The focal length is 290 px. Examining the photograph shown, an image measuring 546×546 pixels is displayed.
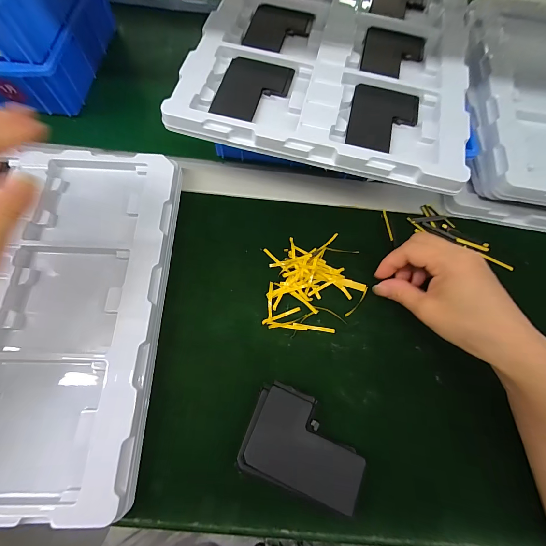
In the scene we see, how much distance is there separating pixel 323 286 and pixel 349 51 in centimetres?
24.9

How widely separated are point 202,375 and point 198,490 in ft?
0.27

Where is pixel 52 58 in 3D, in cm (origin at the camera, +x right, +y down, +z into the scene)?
(-23.0, -22.4, 30.1)

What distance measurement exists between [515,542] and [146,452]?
0.29m

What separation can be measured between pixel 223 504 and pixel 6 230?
0.800ft

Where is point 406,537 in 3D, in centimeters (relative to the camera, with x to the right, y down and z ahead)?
(10.2, 20.1, 21.9)

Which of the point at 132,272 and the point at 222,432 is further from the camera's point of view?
the point at 132,272

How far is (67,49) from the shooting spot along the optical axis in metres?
0.32

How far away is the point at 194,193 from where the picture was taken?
323 mm

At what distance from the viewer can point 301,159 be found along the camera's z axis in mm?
266

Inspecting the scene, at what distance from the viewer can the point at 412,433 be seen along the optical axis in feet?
0.82

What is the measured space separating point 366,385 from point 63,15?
0.49 metres

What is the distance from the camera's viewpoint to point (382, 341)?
0.900ft

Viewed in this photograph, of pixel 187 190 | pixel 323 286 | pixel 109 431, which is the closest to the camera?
pixel 109 431

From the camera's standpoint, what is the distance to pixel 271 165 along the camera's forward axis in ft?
1.12

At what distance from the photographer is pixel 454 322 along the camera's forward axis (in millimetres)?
220

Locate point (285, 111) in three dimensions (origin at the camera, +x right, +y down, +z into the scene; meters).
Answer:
(0.012, -0.152, 0.272)

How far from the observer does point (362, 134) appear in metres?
0.27

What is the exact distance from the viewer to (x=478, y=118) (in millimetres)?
331

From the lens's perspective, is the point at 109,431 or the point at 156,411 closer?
the point at 109,431

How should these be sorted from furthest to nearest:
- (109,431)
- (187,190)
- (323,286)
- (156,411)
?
(187,190) > (323,286) > (156,411) > (109,431)

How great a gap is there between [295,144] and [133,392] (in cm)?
24.7

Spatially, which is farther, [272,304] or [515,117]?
[515,117]
